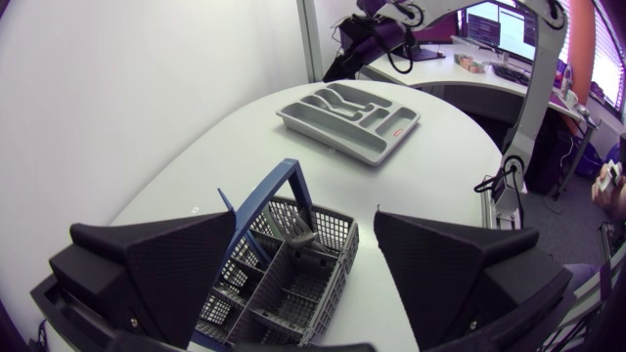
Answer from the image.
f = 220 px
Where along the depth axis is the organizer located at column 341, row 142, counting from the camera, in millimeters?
531 mm
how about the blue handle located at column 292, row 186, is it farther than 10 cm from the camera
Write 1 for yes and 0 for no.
1
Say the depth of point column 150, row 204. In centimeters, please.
51.1 cm
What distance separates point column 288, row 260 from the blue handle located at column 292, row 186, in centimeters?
10.7 cm
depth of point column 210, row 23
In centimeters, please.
66.8 cm
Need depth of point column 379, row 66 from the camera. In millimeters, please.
1070 mm
